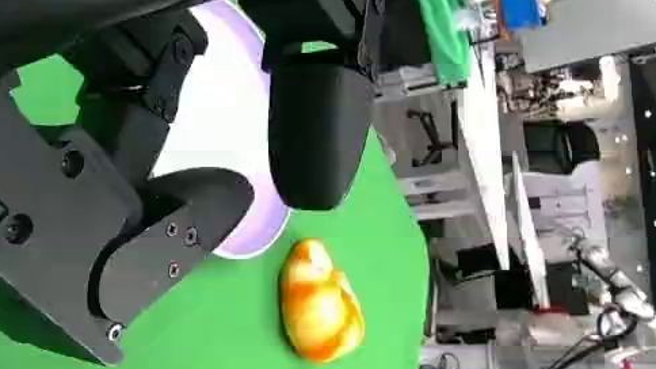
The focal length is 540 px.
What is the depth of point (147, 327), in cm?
30.9
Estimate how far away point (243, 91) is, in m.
0.45
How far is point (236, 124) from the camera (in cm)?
43.0
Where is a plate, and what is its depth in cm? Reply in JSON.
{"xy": [228, 121], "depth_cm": 42.1}
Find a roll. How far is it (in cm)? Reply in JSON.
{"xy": [323, 303], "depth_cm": 44.1}
